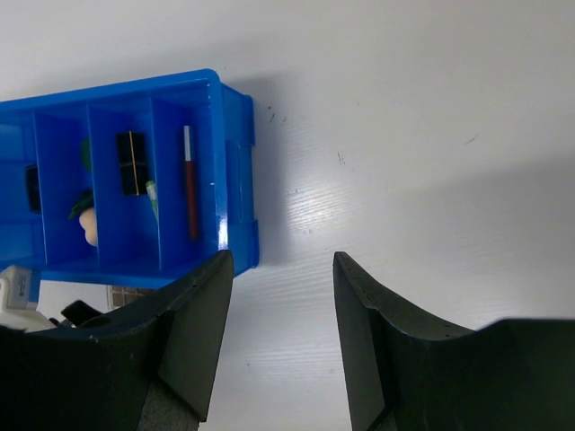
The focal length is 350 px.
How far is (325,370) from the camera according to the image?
38.1 centimetres

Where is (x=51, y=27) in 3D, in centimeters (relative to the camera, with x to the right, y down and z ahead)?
(-31.8, -24.2, 45.5)

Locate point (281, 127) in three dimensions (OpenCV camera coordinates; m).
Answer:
(-0.015, -0.090, 0.372)

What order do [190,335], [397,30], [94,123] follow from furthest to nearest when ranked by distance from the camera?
[94,123] > [397,30] > [190,335]

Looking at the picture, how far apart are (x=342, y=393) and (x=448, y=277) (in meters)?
0.170

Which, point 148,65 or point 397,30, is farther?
point 148,65

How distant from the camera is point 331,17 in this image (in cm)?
34.5

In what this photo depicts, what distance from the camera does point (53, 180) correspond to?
42.1cm

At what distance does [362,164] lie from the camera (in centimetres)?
35.0

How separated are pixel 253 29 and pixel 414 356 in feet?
1.285

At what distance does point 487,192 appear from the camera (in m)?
0.318

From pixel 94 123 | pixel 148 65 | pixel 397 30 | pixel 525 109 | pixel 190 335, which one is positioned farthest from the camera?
pixel 148 65

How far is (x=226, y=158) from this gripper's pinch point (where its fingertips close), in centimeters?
18.4

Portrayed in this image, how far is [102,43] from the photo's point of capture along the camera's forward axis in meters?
0.432

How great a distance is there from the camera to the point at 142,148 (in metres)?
0.414

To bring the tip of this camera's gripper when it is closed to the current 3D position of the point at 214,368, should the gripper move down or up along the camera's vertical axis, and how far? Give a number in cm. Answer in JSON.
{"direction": "down", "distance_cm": 3.5}

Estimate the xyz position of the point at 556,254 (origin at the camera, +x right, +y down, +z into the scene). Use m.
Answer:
(0.229, 0.037, 0.305)

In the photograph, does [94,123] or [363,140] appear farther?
[94,123]

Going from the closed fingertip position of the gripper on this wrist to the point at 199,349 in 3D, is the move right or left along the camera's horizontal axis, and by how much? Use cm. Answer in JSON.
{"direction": "left", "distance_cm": 2.2}

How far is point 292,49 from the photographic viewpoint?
0.360 metres

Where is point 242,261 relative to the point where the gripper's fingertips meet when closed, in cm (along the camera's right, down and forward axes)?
(-4.8, 3.0, 20.7)

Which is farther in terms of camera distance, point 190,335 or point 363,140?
point 363,140

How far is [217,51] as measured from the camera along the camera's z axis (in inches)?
15.18

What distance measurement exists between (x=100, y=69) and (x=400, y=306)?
1.596 ft

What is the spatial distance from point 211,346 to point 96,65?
1.487 feet

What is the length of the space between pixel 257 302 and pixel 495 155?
282mm

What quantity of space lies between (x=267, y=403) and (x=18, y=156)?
448 mm
